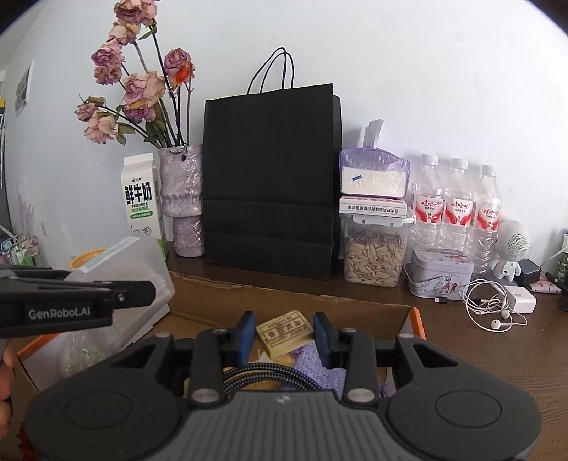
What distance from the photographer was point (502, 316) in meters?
0.29

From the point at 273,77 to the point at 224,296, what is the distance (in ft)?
1.44

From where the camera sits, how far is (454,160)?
385mm

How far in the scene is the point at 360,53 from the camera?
0.38 metres

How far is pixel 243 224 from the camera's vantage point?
471 mm

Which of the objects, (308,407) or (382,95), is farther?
(382,95)

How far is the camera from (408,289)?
0.40 m

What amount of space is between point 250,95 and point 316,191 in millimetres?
211

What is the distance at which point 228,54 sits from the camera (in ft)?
1.49

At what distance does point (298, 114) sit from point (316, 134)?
0.05 meters

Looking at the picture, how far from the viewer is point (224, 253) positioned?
0.51m

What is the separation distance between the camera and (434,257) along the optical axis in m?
0.37

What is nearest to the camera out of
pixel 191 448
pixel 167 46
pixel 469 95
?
pixel 191 448

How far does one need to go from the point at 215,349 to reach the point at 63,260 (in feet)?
4.91

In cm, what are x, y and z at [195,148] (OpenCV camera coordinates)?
(-17.3, -20.7, 46.0)

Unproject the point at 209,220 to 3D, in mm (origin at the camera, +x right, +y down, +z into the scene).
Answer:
(-146, -68, 496)

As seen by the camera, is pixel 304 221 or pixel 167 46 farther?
pixel 167 46

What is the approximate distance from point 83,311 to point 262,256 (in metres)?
0.39

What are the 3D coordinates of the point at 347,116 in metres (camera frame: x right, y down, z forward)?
(0.118, -0.264, 0.438)

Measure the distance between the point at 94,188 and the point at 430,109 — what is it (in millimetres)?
1028

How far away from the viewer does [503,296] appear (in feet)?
1.04

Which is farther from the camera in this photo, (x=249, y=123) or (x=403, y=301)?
(x=249, y=123)

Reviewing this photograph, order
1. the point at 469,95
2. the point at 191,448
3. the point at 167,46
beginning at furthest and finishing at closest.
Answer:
the point at 167,46
the point at 469,95
the point at 191,448
